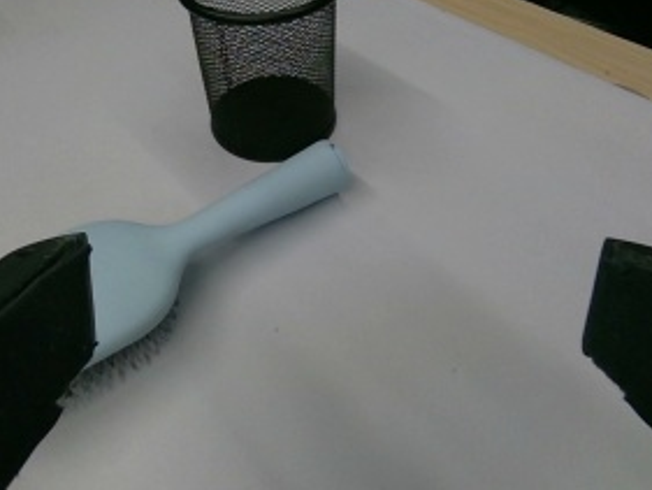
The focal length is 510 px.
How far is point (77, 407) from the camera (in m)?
0.225
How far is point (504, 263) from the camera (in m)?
0.255
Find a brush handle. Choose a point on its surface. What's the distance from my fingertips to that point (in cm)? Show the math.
Where the fingertips would meet: pixel (326, 240), depth: about 11.2 cm
Brush handle: pixel (314, 175), depth: about 27.2 cm
Forward = object depth - fingertip depth = 27.2 - 11.2 = 16.0 cm
Right of the fingertips: about 0.6 cm
Down from the fingertips: about -2.6 cm
Distance = sqrt(forward^2 + right^2 + down^2) = sqrt(16.0^2 + 0.6^2 + (-2.6)^2) = 16.2 cm
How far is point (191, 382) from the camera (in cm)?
22.9
